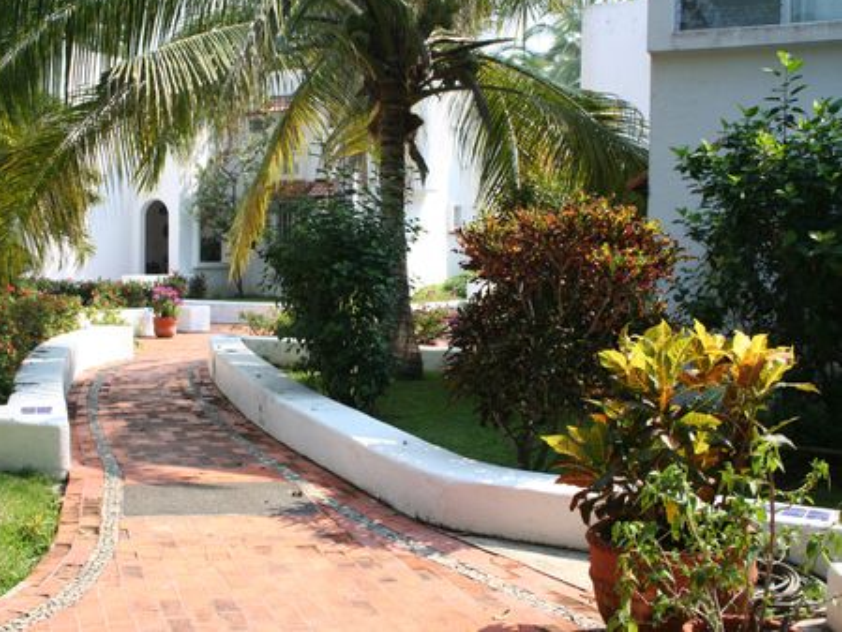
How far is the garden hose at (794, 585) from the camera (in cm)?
476.4
